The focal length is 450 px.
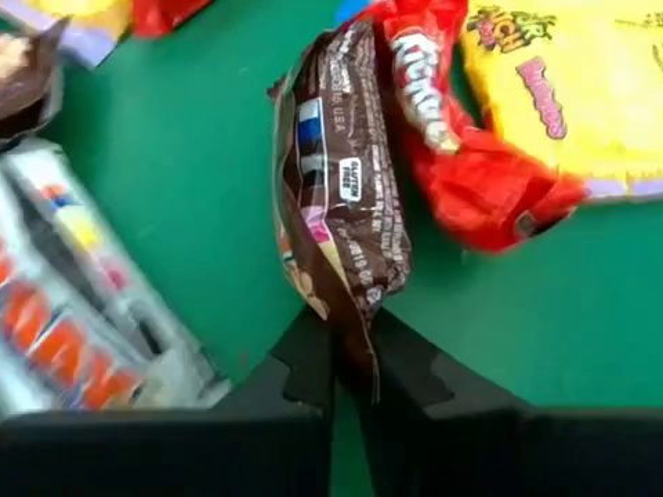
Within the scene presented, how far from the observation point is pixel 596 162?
123mm

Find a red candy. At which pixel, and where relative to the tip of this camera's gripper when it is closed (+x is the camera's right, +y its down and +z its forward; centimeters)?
[460,152], offset (2.7, -3.9, -0.9)

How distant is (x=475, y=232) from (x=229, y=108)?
0.268ft

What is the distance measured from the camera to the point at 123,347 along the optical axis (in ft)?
0.30

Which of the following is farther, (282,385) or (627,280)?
(627,280)

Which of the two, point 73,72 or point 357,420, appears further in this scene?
point 73,72

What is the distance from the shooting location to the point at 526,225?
9.5cm

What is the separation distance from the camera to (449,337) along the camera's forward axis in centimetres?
11.2

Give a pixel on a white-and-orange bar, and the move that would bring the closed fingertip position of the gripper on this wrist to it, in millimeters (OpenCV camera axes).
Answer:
(46, 304), offset (-60, -6, -21)

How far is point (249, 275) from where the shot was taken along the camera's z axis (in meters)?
0.12

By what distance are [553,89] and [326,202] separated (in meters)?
0.08

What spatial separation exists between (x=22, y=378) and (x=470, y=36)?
0.14 m

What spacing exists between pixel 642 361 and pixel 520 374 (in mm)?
29

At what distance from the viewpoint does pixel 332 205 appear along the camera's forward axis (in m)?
0.09

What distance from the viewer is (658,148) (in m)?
0.13

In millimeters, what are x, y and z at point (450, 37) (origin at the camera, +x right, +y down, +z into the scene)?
(30, -54, 117)

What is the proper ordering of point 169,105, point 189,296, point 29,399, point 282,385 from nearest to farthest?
1. point 282,385
2. point 29,399
3. point 189,296
4. point 169,105

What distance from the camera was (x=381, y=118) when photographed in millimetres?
101

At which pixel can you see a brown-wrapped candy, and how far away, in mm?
(336, 164), 92 mm

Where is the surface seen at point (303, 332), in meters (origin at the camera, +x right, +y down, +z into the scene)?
(-0.005, 0.016, 0.085)
